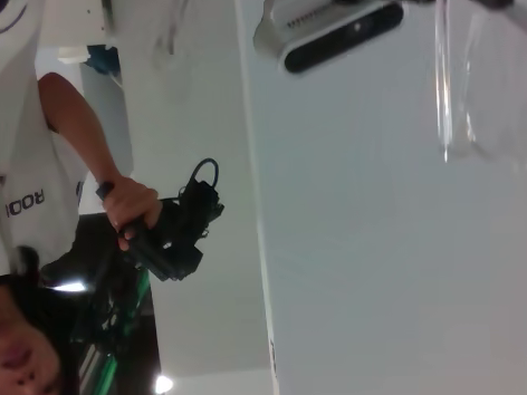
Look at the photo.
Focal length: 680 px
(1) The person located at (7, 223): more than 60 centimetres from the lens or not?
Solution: Yes.
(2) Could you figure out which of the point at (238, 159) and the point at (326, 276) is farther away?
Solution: point at (238, 159)
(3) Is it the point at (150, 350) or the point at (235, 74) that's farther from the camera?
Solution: point at (150, 350)
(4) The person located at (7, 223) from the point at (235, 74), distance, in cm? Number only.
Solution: 91.5
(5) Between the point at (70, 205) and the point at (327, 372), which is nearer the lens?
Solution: point at (327, 372)
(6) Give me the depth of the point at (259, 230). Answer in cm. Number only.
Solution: 87.2
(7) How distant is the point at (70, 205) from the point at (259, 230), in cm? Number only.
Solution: 41.0
